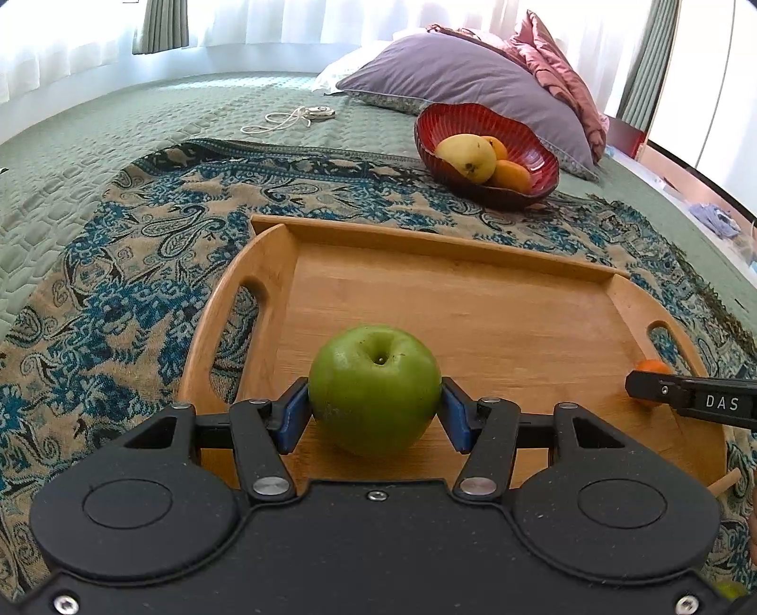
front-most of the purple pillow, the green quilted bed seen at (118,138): The green quilted bed
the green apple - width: 50 mm
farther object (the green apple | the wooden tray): The wooden tray
